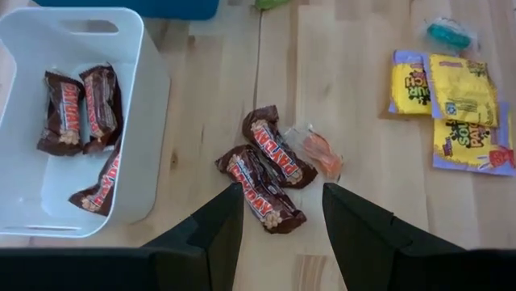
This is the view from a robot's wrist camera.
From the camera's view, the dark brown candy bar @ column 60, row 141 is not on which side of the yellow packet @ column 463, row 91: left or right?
right
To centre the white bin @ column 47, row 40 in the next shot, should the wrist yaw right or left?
left
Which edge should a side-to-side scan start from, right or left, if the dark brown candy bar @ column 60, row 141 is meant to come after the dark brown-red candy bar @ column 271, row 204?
right
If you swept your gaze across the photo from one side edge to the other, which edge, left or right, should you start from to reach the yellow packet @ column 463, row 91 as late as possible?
left
